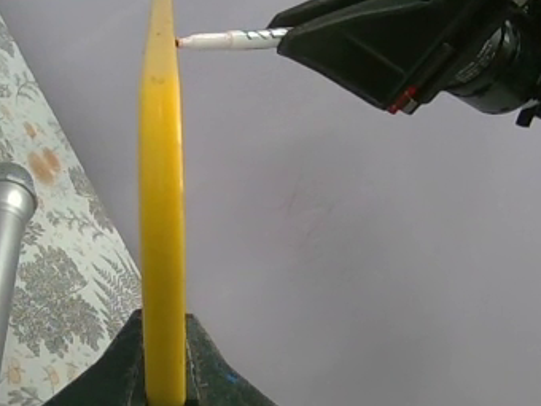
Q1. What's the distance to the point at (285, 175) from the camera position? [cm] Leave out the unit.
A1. 74.7

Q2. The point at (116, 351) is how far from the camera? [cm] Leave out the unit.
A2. 10.8

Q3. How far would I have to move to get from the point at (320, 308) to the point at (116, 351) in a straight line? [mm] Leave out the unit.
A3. 648

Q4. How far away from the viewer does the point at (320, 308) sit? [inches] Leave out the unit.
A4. 29.3

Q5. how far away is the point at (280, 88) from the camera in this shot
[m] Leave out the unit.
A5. 0.748

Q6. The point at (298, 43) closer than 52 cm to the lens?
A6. Yep.

